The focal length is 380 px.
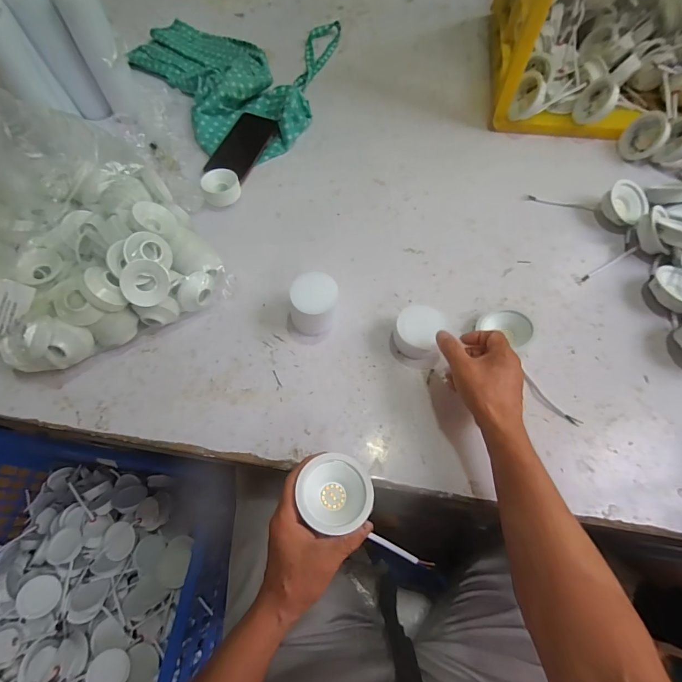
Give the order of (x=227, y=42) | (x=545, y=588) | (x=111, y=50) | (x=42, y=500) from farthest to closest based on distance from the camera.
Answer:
(x=42, y=500) → (x=227, y=42) → (x=111, y=50) → (x=545, y=588)

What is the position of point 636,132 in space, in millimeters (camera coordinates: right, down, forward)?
(505, -358, 666)

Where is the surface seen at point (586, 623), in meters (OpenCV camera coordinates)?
(0.185, 0.214, 0.292)

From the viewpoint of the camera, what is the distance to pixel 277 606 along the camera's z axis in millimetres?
319

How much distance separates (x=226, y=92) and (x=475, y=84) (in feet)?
1.587

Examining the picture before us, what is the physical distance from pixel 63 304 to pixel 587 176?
0.811 m

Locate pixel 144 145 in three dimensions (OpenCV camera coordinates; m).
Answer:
(-0.348, -0.345, 0.653)

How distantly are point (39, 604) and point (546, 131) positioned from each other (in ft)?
4.408

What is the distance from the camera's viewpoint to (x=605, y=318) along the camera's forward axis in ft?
1.744

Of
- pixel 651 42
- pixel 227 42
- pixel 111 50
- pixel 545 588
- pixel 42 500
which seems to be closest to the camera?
pixel 545 588

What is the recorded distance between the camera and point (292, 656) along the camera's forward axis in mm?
413

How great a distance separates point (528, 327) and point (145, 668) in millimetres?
945

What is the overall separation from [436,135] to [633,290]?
0.411 meters

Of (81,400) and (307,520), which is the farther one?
(81,400)

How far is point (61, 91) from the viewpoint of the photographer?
64.6 centimetres

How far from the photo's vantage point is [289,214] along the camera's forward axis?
0.620 metres

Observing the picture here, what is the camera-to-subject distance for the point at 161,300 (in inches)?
18.84

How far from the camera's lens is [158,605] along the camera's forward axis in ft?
2.492

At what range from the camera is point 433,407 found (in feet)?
1.551

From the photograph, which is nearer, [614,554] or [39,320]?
[39,320]

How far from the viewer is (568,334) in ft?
1.704

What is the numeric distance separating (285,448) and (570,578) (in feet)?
0.962

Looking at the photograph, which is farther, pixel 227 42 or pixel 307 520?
pixel 227 42
